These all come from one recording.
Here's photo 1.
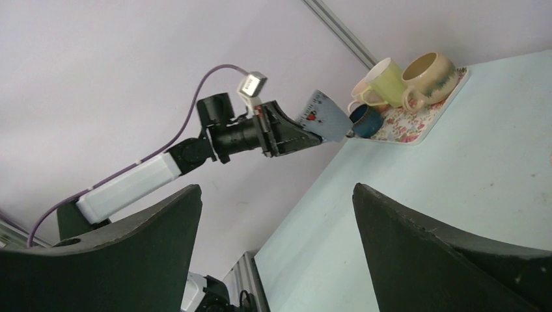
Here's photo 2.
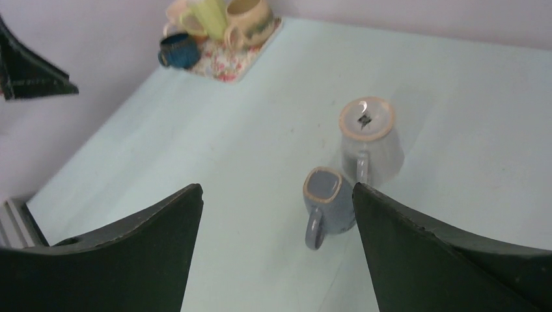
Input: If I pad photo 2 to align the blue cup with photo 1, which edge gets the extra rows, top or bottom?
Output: Top.
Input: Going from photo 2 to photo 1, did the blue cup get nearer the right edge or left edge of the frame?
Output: Right edge.
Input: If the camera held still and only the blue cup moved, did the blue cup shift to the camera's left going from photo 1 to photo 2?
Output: Yes.
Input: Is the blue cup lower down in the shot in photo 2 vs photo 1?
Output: No.
